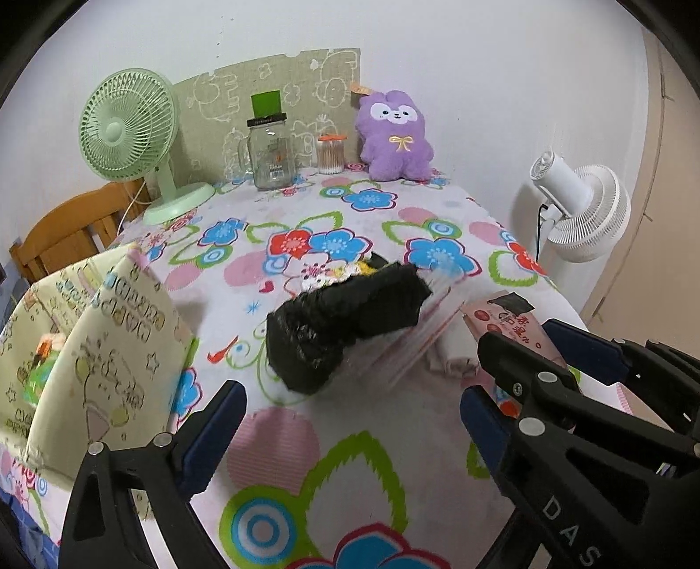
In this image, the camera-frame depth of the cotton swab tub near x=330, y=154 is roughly 49.3 cm.
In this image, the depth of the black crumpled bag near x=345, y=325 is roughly 14.2 cm.
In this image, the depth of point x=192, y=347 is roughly 19.3 cm.
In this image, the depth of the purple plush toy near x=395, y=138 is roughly 43.7 cm.
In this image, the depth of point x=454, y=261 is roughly 26.7 cm.
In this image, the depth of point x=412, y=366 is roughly 17.3 cm.
